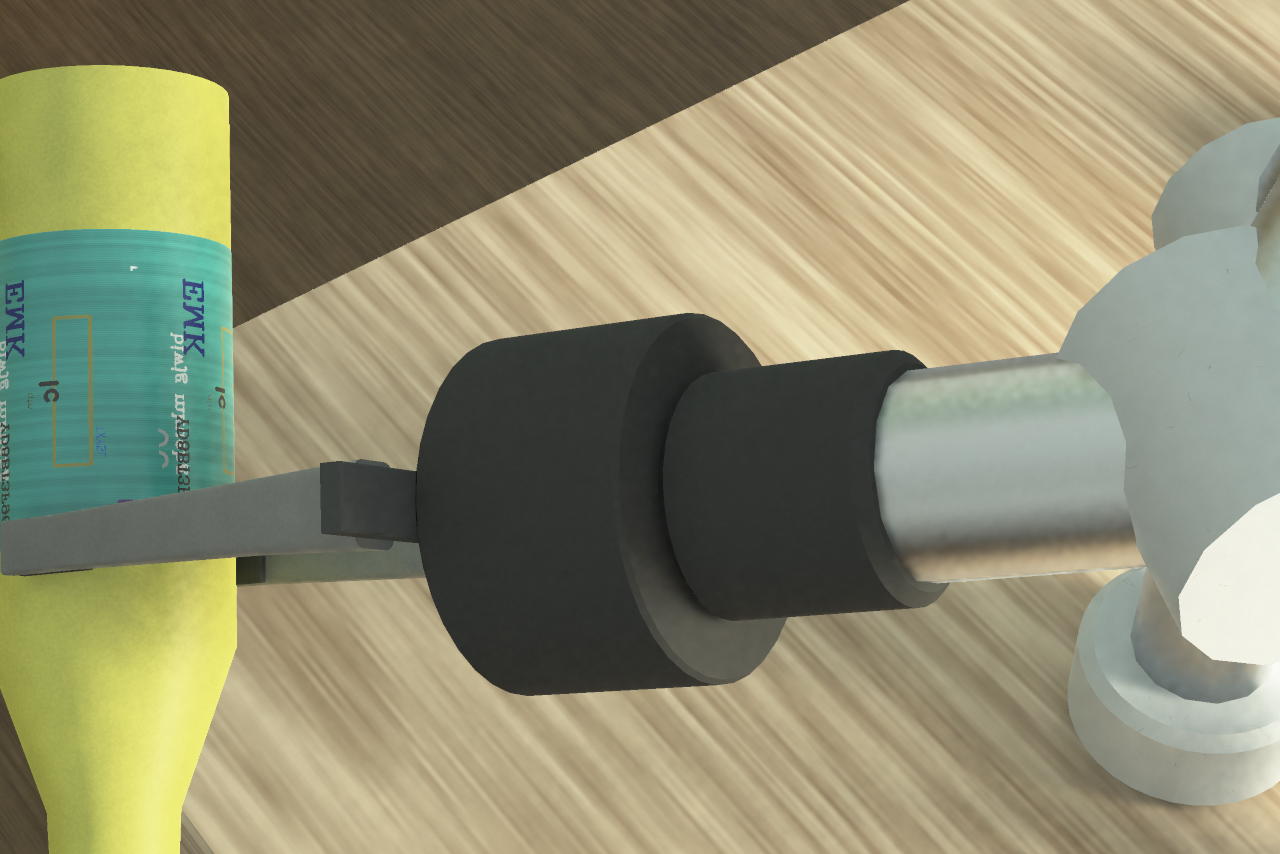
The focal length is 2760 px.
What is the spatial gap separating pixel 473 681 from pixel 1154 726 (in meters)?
0.212

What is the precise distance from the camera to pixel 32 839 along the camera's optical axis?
5.596ft

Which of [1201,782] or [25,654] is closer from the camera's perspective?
[25,654]

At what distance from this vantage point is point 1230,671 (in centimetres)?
81.3

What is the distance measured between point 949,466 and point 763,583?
4.9 cm

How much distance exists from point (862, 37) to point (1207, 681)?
14.13 inches

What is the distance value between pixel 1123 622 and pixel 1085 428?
33.3 centimetres

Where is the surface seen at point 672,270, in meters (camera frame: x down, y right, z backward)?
(-0.056, 0.012, -0.995)

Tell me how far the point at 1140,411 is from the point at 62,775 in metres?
0.282

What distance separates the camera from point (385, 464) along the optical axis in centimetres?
58.4

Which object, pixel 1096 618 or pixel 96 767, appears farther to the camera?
pixel 1096 618

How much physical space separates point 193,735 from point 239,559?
0.052 metres

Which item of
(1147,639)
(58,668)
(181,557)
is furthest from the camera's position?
(1147,639)

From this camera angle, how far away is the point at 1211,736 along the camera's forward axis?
81.6 centimetres

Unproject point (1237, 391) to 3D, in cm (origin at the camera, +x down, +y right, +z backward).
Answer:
(-0.6, 10.8, -50.1)

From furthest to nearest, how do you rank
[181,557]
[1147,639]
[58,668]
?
1. [1147,639]
2. [58,668]
3. [181,557]

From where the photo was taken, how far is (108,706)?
64.7cm

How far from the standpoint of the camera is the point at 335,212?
2.082m

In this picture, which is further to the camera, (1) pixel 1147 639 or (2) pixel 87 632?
(1) pixel 1147 639

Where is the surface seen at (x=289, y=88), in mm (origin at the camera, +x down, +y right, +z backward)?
(-267, -276, -2176)

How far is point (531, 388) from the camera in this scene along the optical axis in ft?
1.890

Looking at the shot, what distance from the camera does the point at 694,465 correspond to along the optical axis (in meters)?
0.561

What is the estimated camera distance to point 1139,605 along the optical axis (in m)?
0.827
